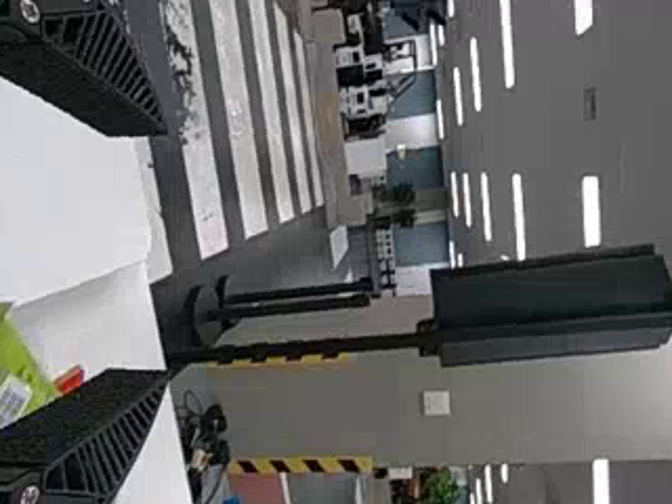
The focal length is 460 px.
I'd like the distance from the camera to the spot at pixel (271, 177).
3.94 m
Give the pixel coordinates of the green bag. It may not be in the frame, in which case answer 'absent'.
(9, 355)
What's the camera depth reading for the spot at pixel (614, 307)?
1.41 m
